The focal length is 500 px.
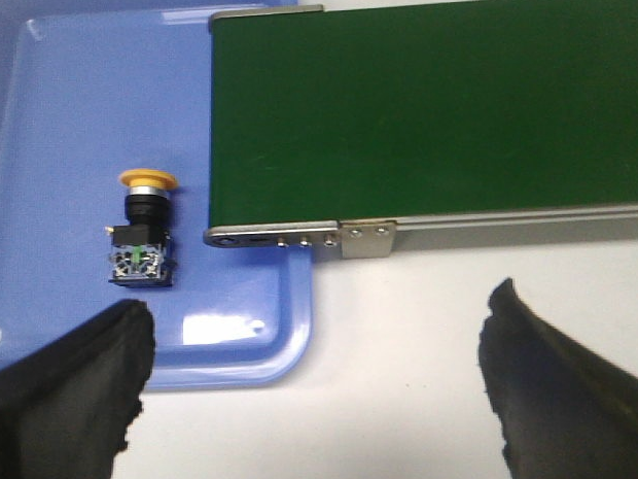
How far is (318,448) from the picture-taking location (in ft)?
1.070

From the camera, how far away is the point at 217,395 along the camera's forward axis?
0.336m

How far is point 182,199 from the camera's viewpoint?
37.7cm

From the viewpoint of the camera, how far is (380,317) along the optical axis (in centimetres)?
34.7

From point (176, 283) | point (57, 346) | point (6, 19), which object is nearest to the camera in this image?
point (57, 346)

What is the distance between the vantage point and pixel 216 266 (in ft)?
1.181

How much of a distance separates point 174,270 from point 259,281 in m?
0.062

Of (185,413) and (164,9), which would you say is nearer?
(185,413)

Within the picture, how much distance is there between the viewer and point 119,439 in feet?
0.316

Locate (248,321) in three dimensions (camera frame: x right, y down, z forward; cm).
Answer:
(-4.8, 5.6, 34.8)

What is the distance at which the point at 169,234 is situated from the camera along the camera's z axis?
35.6 cm

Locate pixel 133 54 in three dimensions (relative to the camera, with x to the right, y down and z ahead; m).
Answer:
(-0.155, -0.155, 0.420)

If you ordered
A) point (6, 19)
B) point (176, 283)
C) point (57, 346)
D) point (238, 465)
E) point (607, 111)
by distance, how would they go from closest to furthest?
point (57, 346) < point (607, 111) < point (238, 465) < point (176, 283) < point (6, 19)

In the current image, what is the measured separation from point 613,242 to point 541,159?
0.103m

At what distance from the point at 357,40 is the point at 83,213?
0.235m

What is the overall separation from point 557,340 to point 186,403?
293mm

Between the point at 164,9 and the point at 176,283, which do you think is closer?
the point at 176,283

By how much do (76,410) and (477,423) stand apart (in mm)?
296

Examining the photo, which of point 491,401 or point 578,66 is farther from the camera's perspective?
point 578,66

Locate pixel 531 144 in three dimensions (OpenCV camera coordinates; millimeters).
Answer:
(127, -57, 300)

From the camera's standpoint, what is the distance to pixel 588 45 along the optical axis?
0.317 metres

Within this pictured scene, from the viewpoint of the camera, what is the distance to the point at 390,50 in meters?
0.326

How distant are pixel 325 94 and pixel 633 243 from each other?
235 mm
